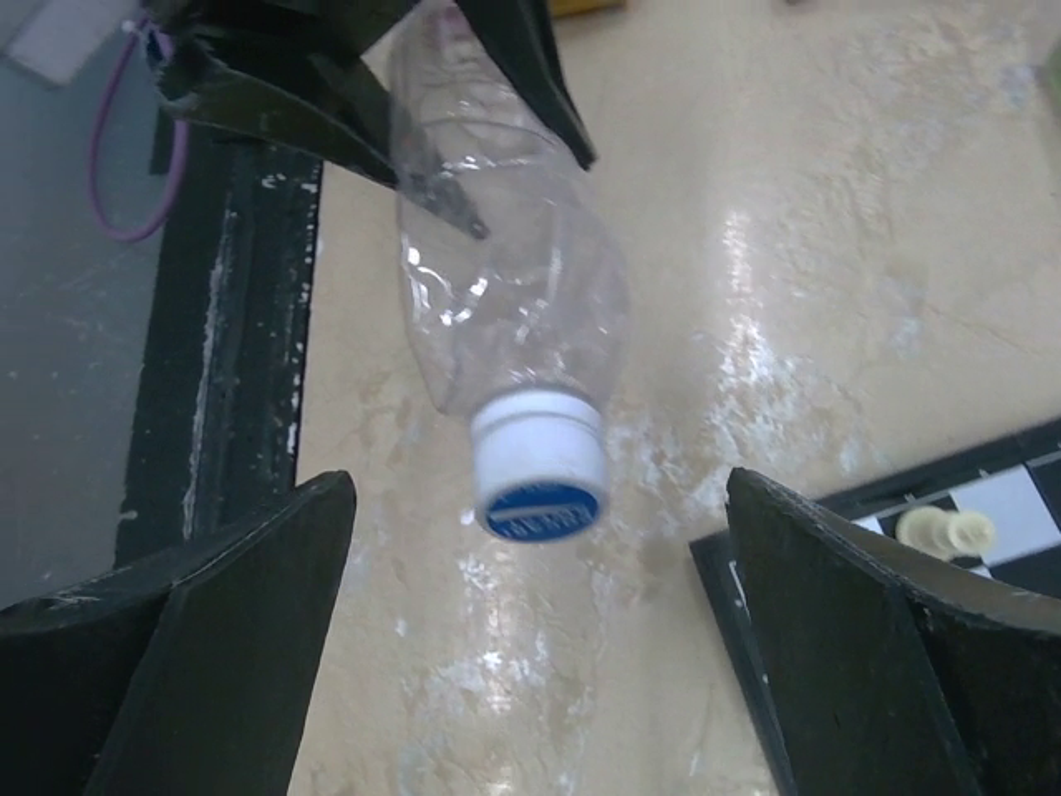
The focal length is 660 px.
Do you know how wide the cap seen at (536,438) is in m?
0.028
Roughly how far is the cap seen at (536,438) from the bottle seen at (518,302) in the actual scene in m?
0.035
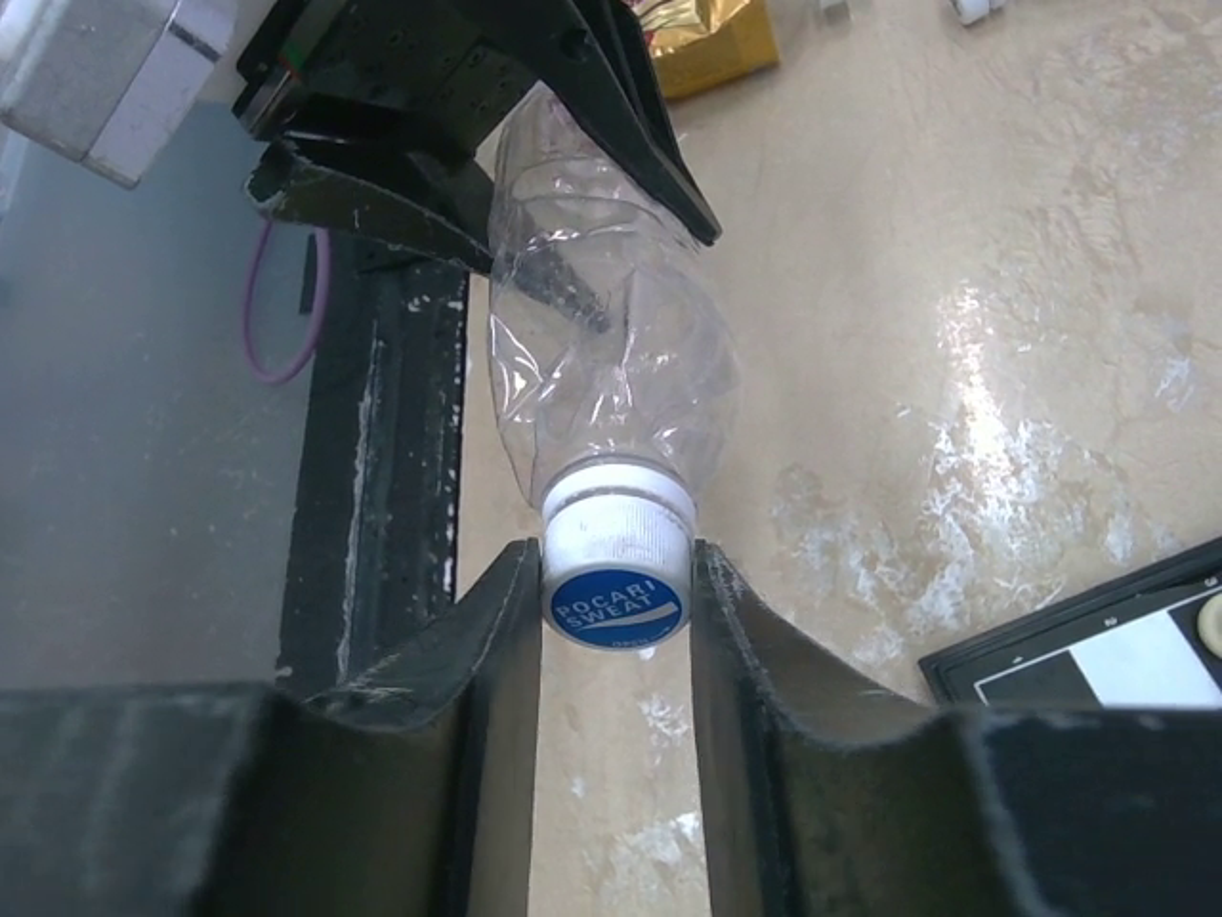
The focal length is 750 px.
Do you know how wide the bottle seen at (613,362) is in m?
0.059
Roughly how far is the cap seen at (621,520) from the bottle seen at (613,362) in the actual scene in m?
0.041
